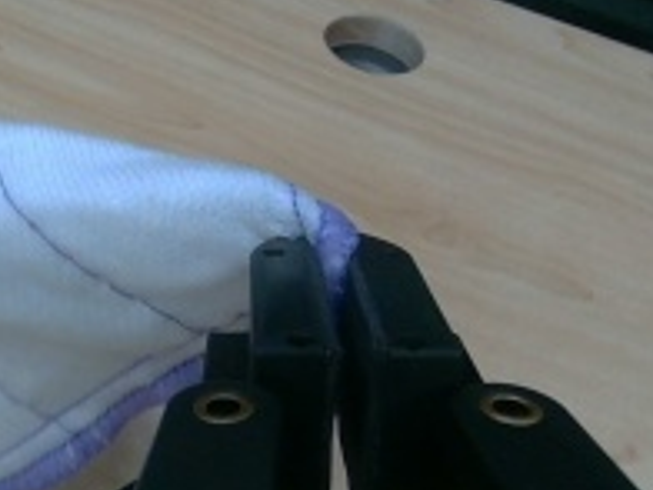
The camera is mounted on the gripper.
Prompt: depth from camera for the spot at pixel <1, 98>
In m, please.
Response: Approximately 0.282 meters.

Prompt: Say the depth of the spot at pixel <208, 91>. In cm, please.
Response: Somewhere near 31.1 centimeters.

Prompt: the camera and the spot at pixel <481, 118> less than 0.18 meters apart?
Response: no

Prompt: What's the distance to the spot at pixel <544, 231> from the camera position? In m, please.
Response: It's about 0.295 meters away.

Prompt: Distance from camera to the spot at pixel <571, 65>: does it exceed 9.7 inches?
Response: yes

